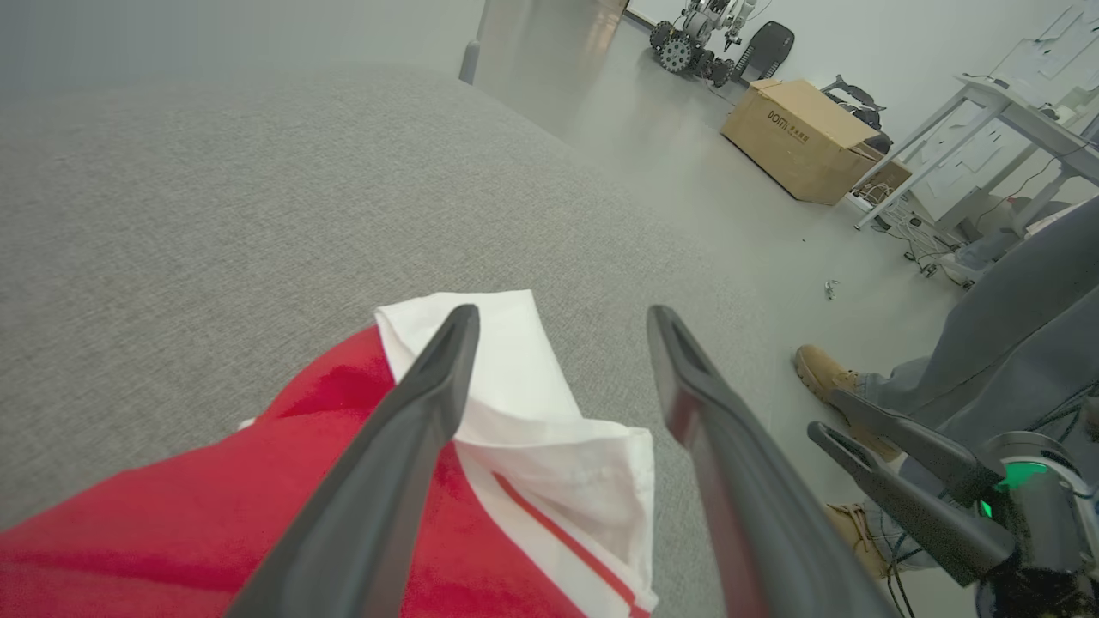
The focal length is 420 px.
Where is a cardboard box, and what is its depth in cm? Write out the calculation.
Location: (798, 136)
Endpoints: (743, 95), (858, 180)
Size in pixels = √((858 - 743)² + (180 - 95)²) = 143 px
Real size ≈ 71.8 cm
Depth = focal length × real size / size in pixels = 420 × 71.8 / 143 = 210.9 cm
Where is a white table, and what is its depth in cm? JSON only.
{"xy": [1013, 111], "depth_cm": 182.6}
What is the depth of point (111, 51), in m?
0.45
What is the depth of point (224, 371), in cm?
15.3
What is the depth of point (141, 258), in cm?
16.9
